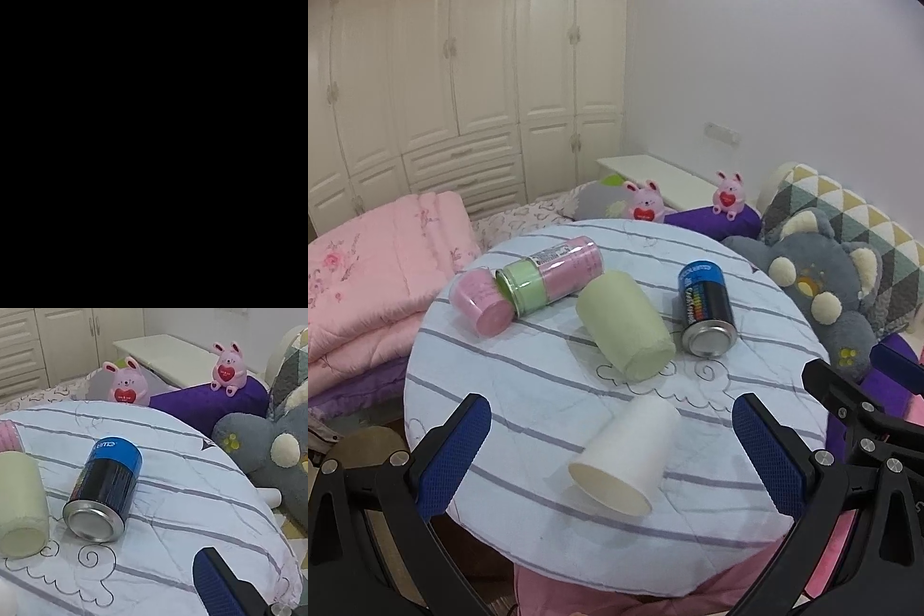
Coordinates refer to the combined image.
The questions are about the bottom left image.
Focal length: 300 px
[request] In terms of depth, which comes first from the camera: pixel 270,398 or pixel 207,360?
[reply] Pixel 270,398.
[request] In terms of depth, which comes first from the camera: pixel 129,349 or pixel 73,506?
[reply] Pixel 73,506.
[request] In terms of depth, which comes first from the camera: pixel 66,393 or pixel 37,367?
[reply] Pixel 66,393.
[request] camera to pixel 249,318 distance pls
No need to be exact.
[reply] 1.2 metres.
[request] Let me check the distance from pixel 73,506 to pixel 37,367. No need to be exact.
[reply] 1.9 metres.
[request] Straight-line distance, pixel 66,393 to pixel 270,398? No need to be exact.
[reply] 1.1 metres.
